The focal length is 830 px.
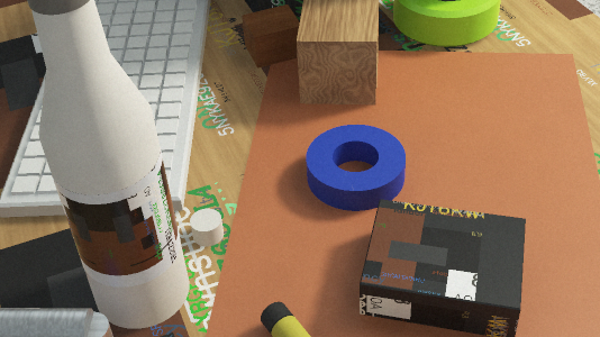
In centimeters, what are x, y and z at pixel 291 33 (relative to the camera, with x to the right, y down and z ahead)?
(-0.7, -11.1, 67.6)

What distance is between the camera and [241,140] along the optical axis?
0.622 m

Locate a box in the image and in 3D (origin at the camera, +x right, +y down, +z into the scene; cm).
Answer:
[444, 269], at (8.3, 5.8, 48.4)

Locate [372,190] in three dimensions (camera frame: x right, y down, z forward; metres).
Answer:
(0.048, 0.014, 0.550)

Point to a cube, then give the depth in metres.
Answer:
[338, 51], 0.612 metres

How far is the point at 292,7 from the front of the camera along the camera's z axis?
2.338 feet

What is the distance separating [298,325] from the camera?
47.6 cm

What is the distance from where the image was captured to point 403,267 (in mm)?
486

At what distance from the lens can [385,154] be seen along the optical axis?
57.3cm

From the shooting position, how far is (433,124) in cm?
62.4

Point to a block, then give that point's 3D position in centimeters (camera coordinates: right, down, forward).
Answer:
[271,35], at (-2.3, -10.9, 67.1)

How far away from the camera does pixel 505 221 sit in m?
0.508

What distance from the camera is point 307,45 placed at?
0.611 metres
